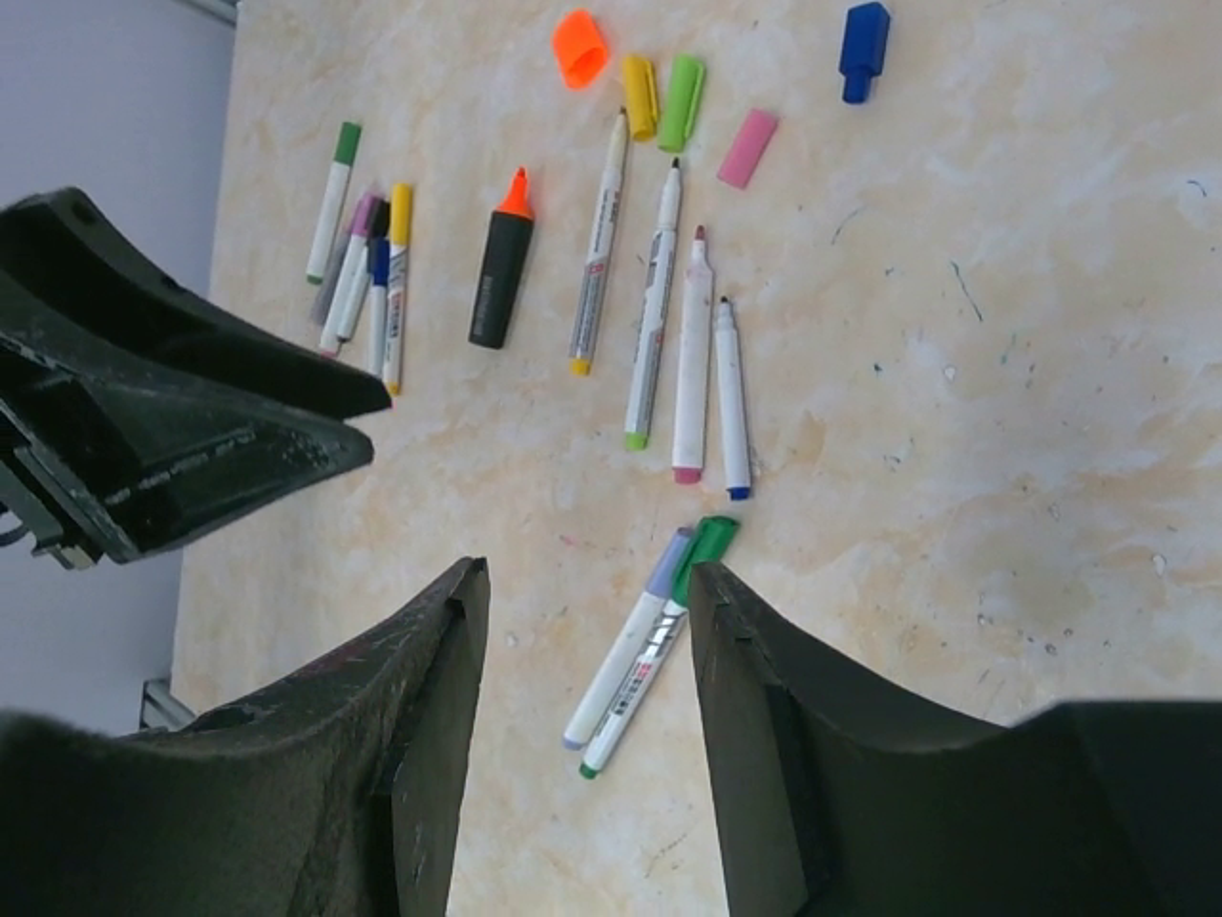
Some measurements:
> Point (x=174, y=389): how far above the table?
Approximately 19.2 cm
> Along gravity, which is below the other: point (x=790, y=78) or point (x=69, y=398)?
Point (x=790, y=78)
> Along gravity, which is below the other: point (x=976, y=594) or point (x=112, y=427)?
Point (x=976, y=594)
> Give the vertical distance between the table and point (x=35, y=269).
Approximately 22.0 cm
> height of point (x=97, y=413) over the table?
Approximately 20.6 cm
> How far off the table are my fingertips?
Approximately 15.6 cm
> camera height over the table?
Approximately 26.4 cm
